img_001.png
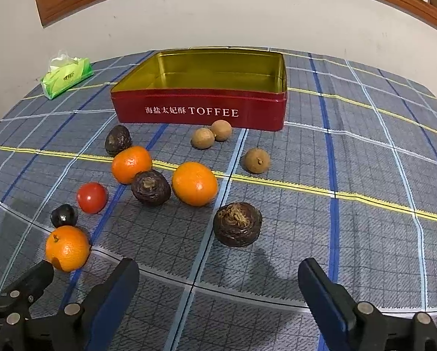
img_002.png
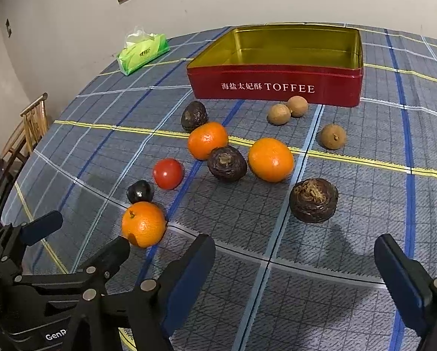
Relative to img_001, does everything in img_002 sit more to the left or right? right
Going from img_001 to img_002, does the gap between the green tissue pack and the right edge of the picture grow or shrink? shrink
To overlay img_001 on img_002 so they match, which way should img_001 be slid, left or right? right
